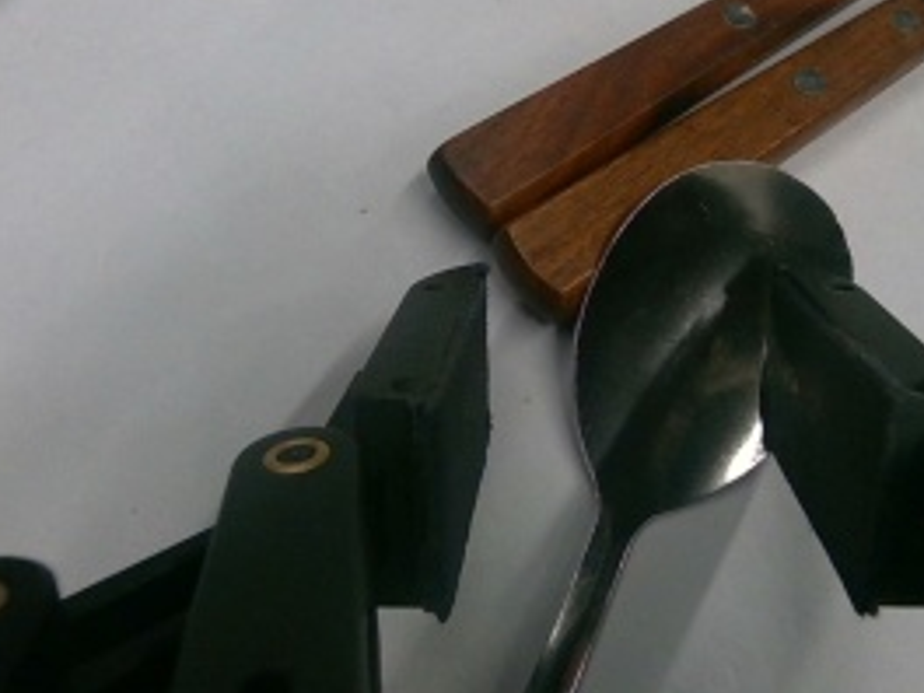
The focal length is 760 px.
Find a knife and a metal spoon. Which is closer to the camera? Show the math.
Knife: at (757, 124), depth ≈ 12.4 cm
Metal spoon: at (670, 334), depth ≈ 9.4 cm
Comparison: 9.4 < 12.4
Answer: metal spoon
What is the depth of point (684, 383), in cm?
9.3
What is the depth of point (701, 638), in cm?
10.1
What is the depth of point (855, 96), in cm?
13.2
